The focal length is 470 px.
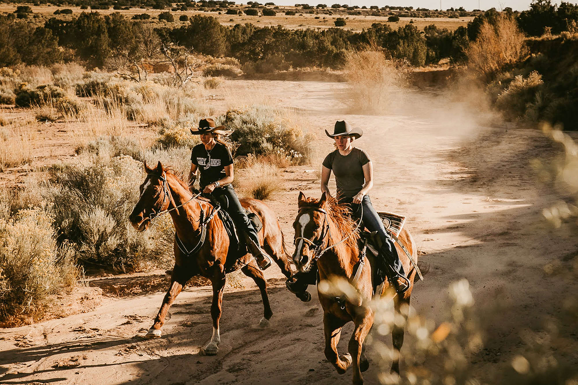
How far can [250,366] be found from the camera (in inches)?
225

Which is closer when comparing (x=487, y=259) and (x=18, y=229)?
(x=18, y=229)

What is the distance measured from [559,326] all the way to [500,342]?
896mm

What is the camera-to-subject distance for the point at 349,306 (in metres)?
4.71

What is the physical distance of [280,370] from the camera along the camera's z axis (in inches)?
220

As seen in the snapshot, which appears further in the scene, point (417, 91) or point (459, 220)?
point (417, 91)

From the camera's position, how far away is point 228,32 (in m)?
54.4

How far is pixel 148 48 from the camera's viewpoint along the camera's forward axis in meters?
35.2

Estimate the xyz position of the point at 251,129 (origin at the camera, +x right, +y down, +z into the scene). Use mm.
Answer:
(-1412, -2338, 17453)

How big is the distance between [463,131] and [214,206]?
59.0ft

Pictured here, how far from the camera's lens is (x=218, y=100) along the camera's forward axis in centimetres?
2794

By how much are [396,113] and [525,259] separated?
18.9m

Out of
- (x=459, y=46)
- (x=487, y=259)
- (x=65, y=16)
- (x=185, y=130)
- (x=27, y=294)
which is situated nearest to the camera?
(x=27, y=294)

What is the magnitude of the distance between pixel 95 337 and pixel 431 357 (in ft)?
14.7

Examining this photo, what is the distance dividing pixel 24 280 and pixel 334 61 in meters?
41.9

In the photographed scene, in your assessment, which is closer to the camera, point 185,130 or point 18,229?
point 18,229

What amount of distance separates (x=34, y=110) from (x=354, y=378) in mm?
23521

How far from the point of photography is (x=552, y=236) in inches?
391

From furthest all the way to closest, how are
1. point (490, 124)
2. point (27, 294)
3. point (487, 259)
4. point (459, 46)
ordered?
1. point (459, 46)
2. point (490, 124)
3. point (487, 259)
4. point (27, 294)

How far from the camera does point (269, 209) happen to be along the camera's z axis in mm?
7586

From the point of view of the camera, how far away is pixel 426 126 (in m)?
23.1

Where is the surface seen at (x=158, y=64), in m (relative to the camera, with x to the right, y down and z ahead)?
(-11.58, -11.36, 41.72)

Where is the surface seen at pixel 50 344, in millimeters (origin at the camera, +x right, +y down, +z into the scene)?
(-3201, 2039, 6301)
